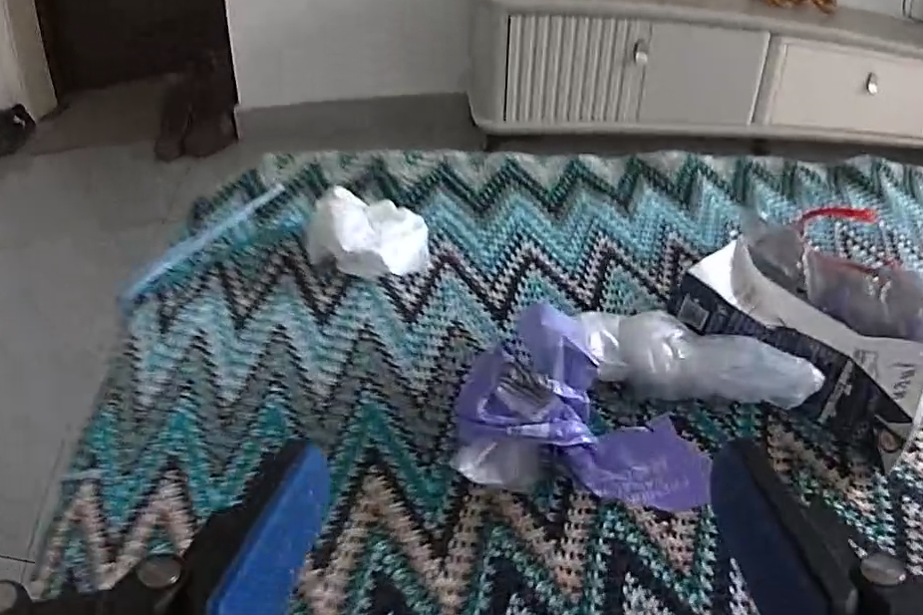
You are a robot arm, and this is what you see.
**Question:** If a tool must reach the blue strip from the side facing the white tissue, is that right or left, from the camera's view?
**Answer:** Right.

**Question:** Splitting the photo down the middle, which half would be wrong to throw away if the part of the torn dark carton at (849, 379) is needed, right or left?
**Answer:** Right.

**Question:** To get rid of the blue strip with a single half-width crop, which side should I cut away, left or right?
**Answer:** Left.

